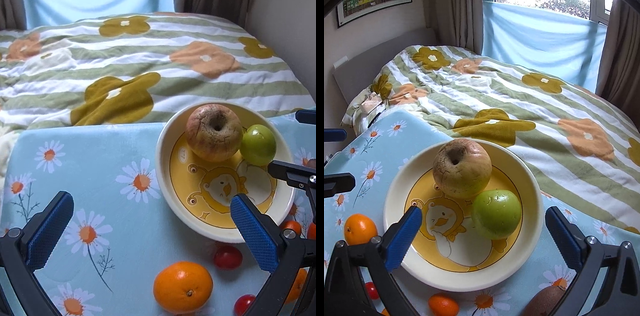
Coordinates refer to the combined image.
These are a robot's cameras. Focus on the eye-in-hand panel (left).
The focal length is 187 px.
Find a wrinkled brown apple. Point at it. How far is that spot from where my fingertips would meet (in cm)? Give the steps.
Where the fingertips would meet: at (152, 188), depth ~ 13.1 cm
Wrinkled brown apple: at (213, 134), depth ~ 20.0 cm
Forward = object depth - fingertip depth = 20.0 - 13.1 = 6.9 cm
Right of the fingertips ~ 6.8 cm
Down from the fingertips ~ -4.1 cm
Distance = sqrt(forward**2 + right**2 + down**2) = sqrt(6.9**2 + 6.8**2 + (-4.1)**2) = 10.5 cm
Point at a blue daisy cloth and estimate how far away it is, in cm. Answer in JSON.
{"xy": [99, 173], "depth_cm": 23.9}
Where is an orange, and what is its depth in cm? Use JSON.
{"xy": [183, 286], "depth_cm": 12.8}
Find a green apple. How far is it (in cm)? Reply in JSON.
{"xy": [259, 144], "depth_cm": 20.7}
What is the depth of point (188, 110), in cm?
25.5
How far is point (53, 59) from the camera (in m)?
0.683
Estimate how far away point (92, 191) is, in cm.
22.5
